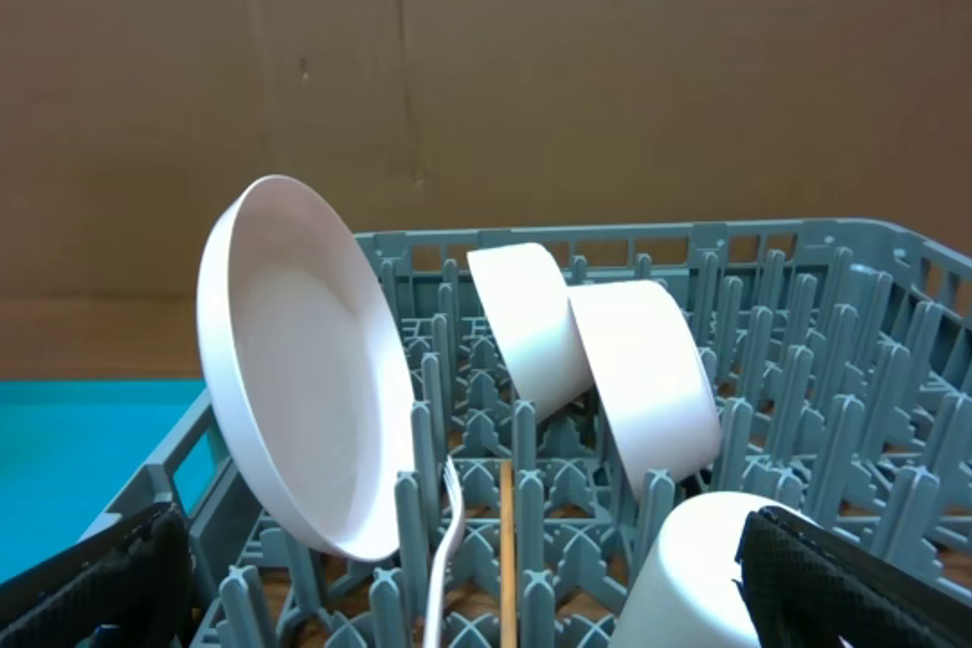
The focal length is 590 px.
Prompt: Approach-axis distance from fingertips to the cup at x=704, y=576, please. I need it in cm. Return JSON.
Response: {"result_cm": 4.7}

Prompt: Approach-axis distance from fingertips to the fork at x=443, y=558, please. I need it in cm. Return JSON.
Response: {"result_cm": 12.4}

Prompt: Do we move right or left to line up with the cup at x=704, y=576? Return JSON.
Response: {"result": "right"}

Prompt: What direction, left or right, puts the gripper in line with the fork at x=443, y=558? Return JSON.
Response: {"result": "left"}

